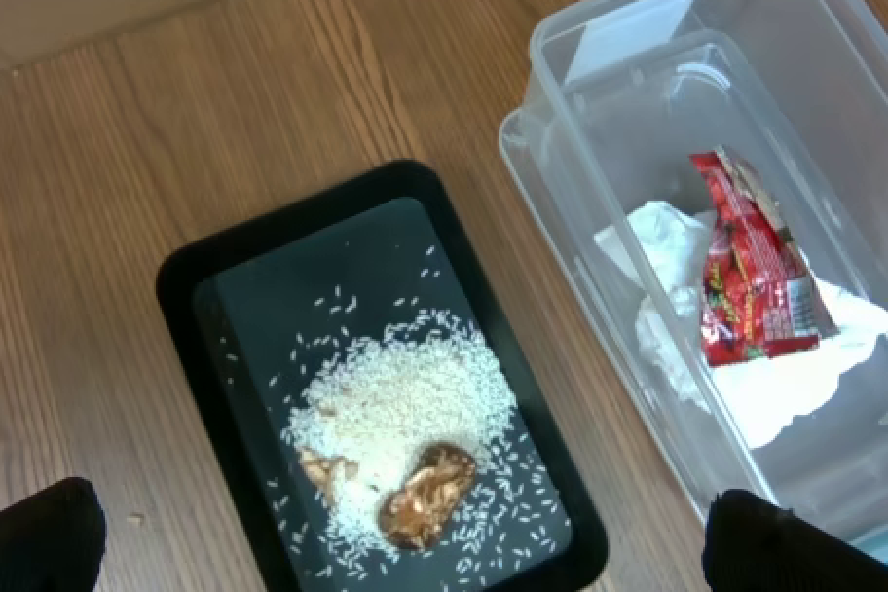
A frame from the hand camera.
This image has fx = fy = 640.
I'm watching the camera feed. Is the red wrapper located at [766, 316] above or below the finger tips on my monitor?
above
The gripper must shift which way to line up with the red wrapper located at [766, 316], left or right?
right
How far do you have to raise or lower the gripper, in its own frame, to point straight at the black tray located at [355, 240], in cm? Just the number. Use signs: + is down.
8.2
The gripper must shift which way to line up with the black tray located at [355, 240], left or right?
left
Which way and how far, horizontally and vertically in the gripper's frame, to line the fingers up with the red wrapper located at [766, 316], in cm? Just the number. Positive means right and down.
20.5, 9.8
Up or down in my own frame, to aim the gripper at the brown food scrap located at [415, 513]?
down
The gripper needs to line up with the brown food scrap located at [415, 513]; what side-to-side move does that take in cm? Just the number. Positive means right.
0.5
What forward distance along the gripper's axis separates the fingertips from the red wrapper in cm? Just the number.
24.6
